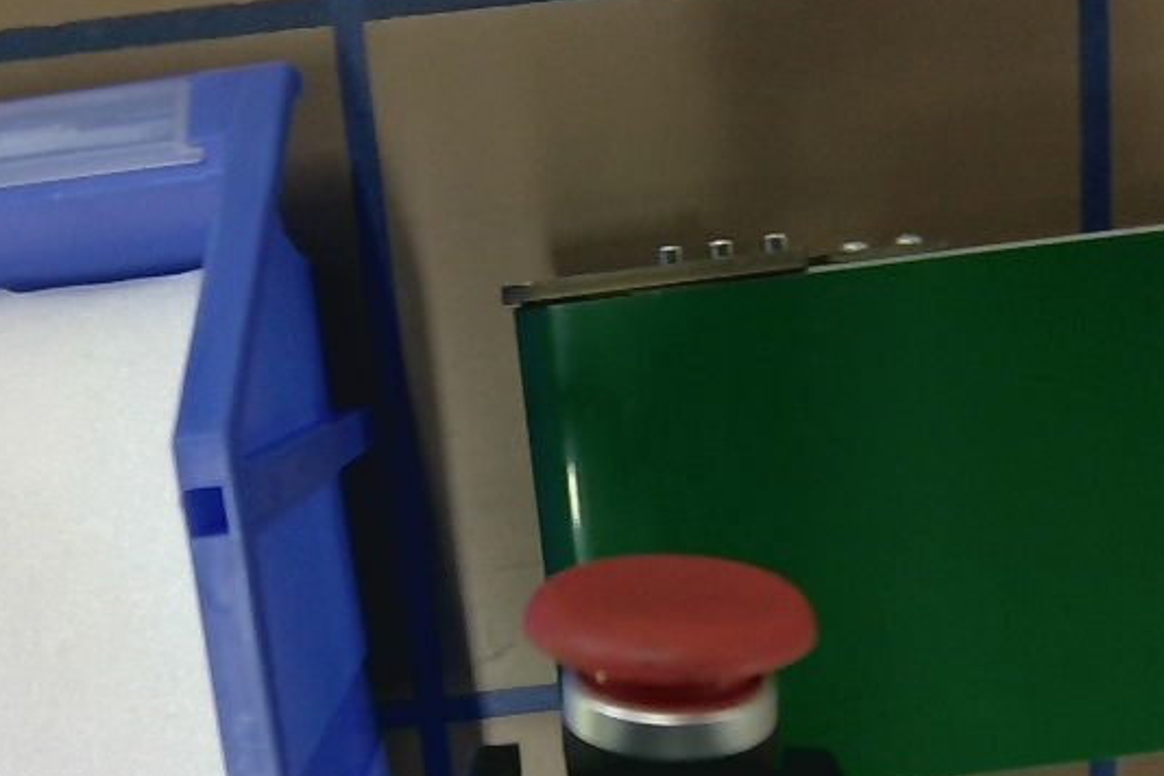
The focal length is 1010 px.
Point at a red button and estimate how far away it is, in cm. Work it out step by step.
Pixel: (676, 624)
Edge pixels: (526, 618), (815, 634)
Span in pixels = √((815 − 526)² + (634 − 618)²) = 289 px
True span ≈ 3.8 cm
Depth = focal length × true span ÷ span in pixels = 1010 × 3.8 ÷ 289 = 13.3 cm
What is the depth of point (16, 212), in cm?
27.0
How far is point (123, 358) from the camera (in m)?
0.295
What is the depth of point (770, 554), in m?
0.269
